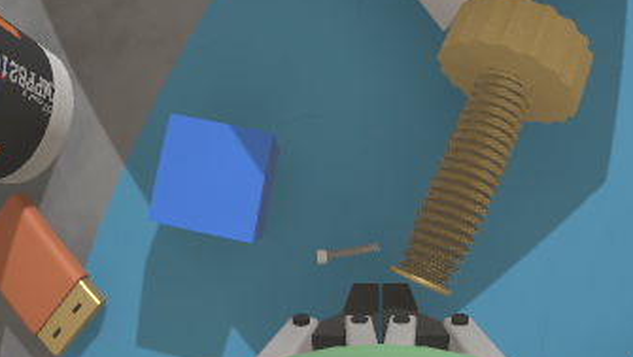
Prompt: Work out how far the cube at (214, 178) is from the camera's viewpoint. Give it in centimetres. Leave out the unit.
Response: 12.2

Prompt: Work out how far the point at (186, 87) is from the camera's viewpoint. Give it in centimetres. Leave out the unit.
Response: 15.5

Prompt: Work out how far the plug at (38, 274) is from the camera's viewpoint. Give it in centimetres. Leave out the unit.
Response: 13.8

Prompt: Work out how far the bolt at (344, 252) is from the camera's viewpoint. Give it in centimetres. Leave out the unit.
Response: 14.8

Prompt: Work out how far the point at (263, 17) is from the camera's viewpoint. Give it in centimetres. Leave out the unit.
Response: 15.8

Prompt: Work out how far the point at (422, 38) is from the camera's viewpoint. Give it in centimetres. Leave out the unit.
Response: 15.8

